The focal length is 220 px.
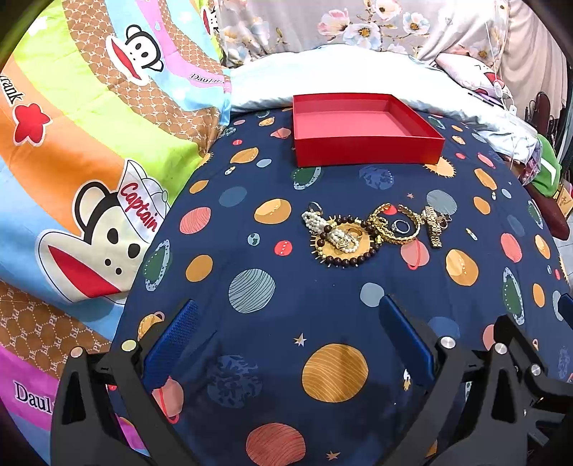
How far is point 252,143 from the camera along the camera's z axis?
1.300ft

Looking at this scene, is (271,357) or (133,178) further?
(133,178)

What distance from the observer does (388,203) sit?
0.26m

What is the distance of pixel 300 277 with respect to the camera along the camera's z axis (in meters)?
0.21

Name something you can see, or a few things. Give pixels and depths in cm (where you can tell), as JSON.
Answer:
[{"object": "empty red tray", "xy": [365, 149], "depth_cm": 28.8}, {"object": "gold watch band", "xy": [433, 226]}, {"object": "colourful cartoon-monkey quilt", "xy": [89, 151]}, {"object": "dark bead bracelet", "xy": [346, 261]}, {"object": "gold chain bracelet", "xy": [401, 240]}]

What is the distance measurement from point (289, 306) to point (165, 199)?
257 mm

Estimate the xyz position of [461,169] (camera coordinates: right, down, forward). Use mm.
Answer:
(307, -111, 286)

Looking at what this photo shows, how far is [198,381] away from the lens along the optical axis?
0.501 ft

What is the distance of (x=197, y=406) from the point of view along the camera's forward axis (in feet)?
0.45

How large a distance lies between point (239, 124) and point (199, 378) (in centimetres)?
51.3

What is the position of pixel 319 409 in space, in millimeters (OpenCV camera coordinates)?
(26, 140, 132)

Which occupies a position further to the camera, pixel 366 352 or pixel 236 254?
pixel 236 254

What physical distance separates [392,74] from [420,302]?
892 millimetres

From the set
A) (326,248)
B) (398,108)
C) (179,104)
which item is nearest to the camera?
(326,248)

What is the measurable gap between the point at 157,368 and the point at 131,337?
182 mm

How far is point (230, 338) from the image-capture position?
0.18 m

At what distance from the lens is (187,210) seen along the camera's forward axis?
29.7 centimetres

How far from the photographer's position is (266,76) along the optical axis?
0.63 metres
